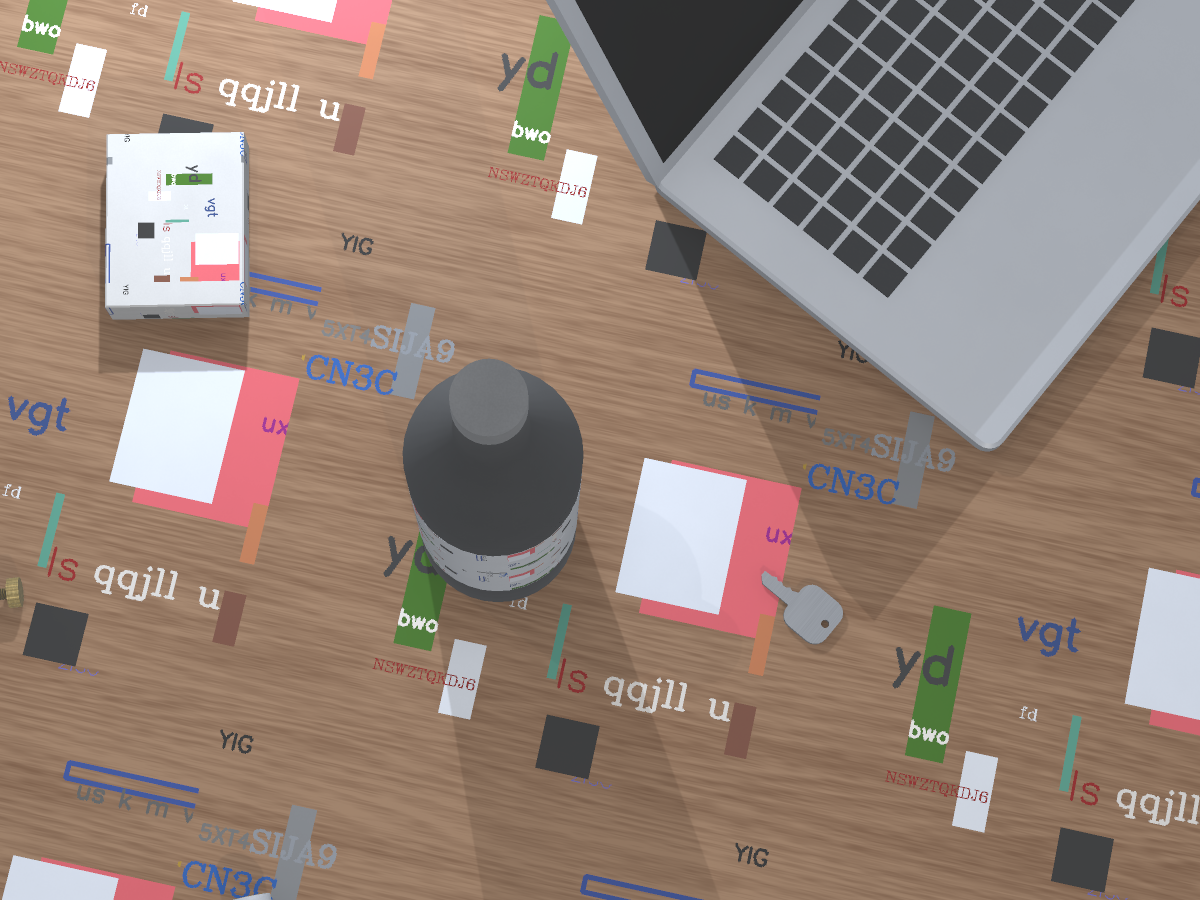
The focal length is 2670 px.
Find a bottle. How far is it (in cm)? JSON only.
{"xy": [495, 480], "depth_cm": 107.3}
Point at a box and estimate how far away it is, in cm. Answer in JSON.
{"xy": [177, 225], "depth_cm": 129.9}
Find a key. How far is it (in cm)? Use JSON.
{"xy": [806, 609], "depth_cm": 129.5}
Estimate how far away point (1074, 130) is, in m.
1.335
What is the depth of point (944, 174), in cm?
132.9
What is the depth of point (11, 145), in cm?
133.2
